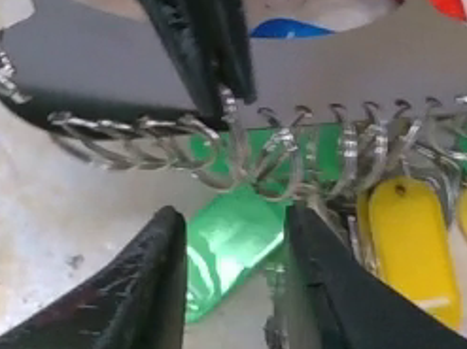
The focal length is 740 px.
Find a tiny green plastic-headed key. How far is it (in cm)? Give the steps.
Position in the image: (235, 232)
Edges: (192, 217), (246, 275)
Size in pixels = √((246 - 192)² + (275 - 217)²) = 79 px
Actual size ≈ 2.2 cm
Depth = focal length · actual size / size in pixels = 740 · 2.2 / 79 = 20.6 cm
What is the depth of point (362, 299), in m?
0.09
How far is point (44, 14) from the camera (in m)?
0.18
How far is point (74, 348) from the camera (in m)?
0.08
